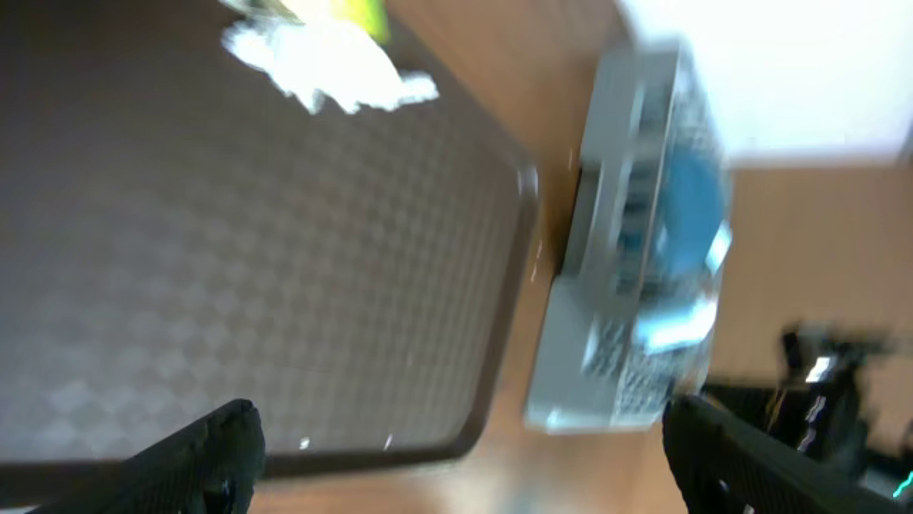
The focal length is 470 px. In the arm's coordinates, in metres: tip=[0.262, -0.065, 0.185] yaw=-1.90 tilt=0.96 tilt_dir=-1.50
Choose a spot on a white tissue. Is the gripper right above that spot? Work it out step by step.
White tissue: at (321, 59)
Spot straight below the gripper: (121, 294)
Offset right in the picture ≈ 0.102 m
Offset up in the picture ≈ 0.124 m
Picture right, in the arm's axes = (cos(yaw), sin(yaw)) = (cos(-1.90), sin(-1.90)) = (-0.323, -0.946)
Picture up, in the arm's axes = (-sin(yaw), cos(yaw)) = (0.946, -0.323)
Move = offset right * picture right + offset up * picture up = 0.102 * (-0.323, -0.946) + 0.124 * (0.946, -0.323) = (0.084, -0.137) m
Goal = tip + move = (0.262, -0.065) + (0.084, -0.137) = (0.346, -0.202) m
Length of the move = sqrt(0.084^2 + (-0.137)^2) = 0.161 m
Lined up (within 0.02 m)? 0.161 >= 0.02, so no
